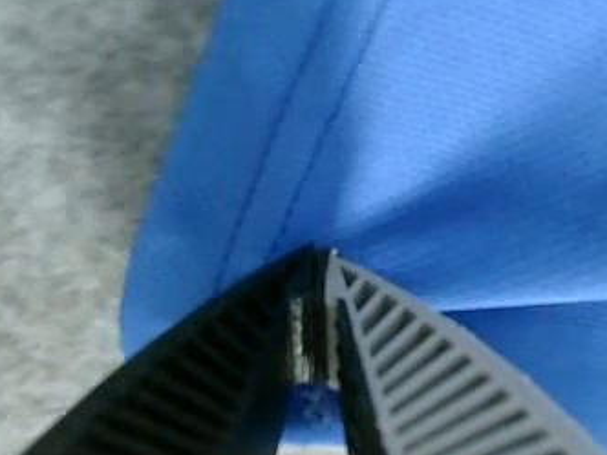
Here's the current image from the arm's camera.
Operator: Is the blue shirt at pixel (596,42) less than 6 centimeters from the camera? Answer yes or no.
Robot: No.
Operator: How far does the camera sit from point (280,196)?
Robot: 13.2 centimeters.
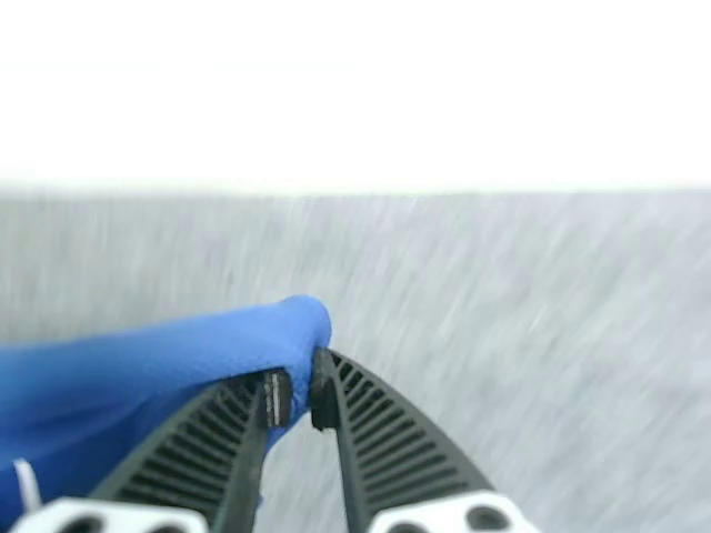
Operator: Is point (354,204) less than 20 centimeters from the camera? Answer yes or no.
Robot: No.
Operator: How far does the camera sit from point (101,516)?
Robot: 7.0 centimeters.
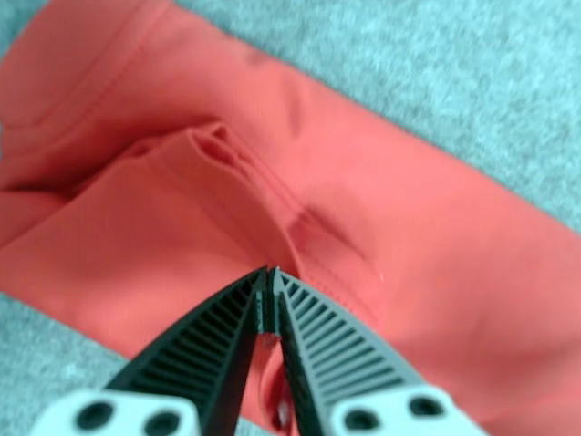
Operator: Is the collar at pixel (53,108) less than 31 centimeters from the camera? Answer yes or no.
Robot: Yes.
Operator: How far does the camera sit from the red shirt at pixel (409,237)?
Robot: 17.4 centimeters.
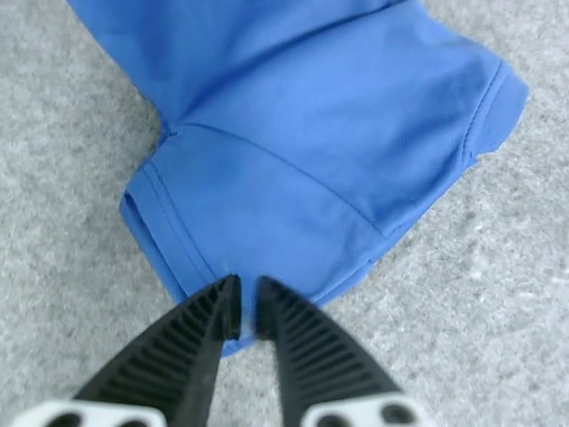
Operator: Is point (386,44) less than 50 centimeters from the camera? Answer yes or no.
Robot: Yes.
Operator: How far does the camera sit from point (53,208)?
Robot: 23.2 centimeters.
